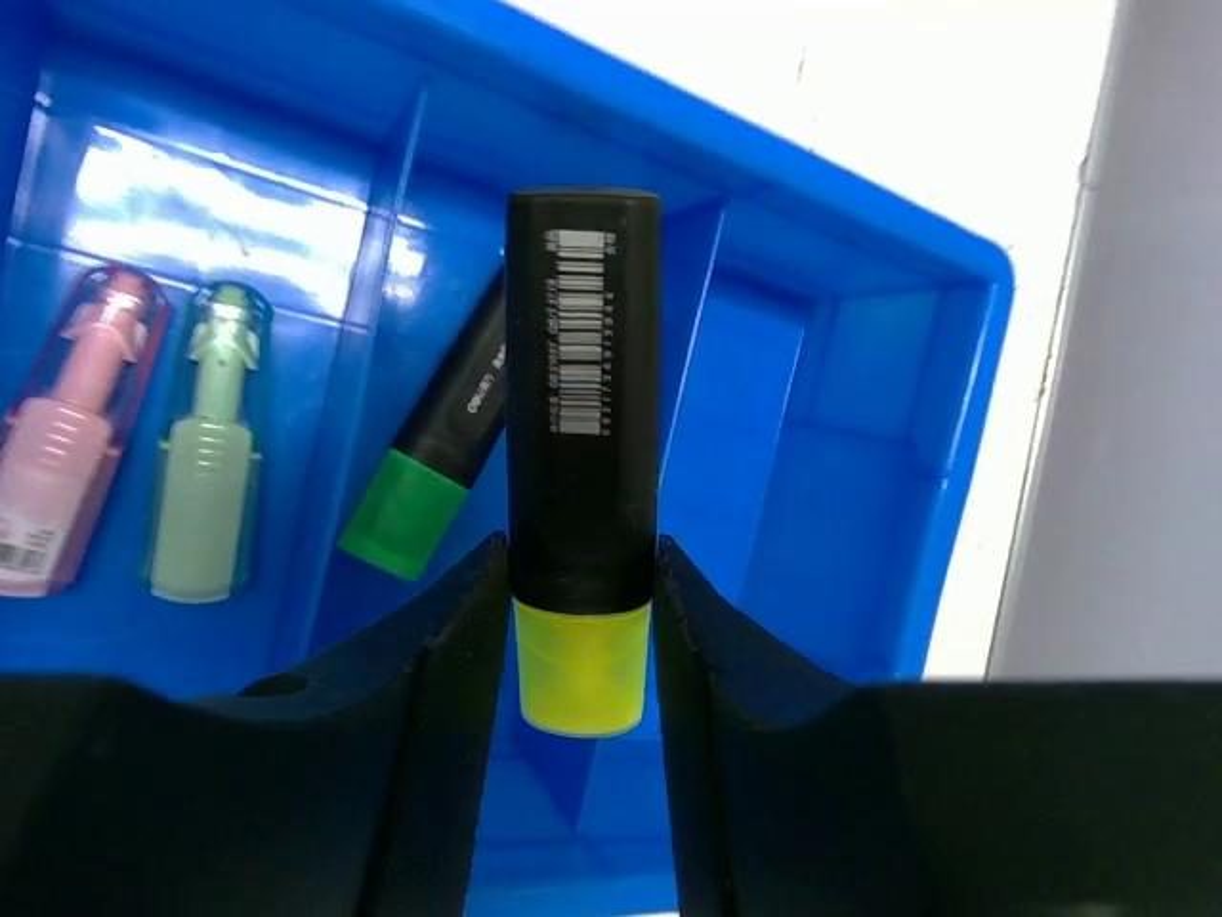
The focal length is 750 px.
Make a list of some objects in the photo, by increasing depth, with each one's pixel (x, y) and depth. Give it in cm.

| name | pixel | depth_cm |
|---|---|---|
| pink bottle-shaped highlighter | [63, 444] | 18.0 |
| green bottle-shaped highlighter | [205, 514] | 19.5 |
| black green highlighter | [434, 461] | 21.7 |
| blue plastic tray | [833, 341] | 28.4 |

